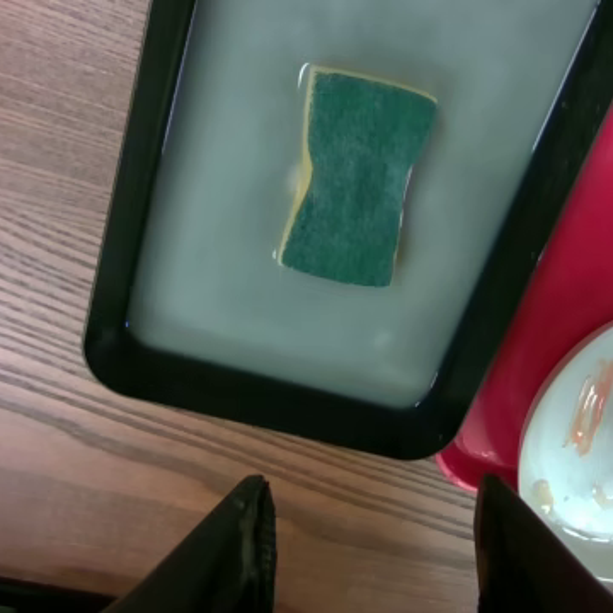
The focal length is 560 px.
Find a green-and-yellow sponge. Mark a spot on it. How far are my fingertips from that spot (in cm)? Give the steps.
Where the fingertips would meet: at (370, 503), depth ~ 9.5 cm
Green-and-yellow sponge: at (368, 116), depth ~ 23.2 cm
Forward = object depth - fingertip depth = 23.2 - 9.5 = 13.7 cm
Right of the fingertips ~ -0.2 cm
Down from the fingertips ~ -11.4 cm
Distance = sqrt(forward**2 + right**2 + down**2) = sqrt(13.7**2 + (-0.2)**2 + (-11.4)**2) = 17.8 cm
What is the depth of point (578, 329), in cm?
31.6
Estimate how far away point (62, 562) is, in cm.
33.7
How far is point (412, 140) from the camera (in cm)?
24.1
